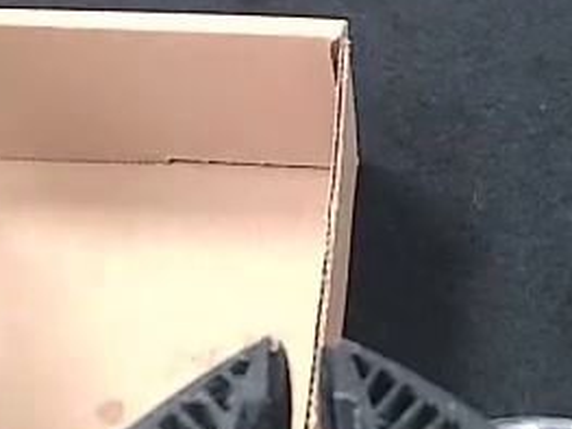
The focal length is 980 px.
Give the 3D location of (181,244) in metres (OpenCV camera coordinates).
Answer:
(-0.028, 0.008, 0.265)

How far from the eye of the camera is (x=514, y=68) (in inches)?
10.70

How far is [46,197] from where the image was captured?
27.9cm

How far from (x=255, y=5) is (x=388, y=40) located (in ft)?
0.142

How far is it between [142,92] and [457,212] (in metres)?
0.086

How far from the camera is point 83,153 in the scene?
28.1 cm

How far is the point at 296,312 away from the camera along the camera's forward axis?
0.250m

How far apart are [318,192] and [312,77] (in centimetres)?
3.9

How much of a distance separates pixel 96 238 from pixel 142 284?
20 millimetres

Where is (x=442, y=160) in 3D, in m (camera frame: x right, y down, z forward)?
(0.042, -0.014, 0.260)

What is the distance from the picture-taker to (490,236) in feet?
0.807

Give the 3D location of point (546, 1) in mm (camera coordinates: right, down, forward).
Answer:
(76, -62, 283)

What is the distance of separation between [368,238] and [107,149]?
79 millimetres

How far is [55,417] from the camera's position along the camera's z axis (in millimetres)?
245

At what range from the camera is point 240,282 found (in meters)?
0.257

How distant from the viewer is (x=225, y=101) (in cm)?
25.4

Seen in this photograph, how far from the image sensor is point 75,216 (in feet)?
0.901
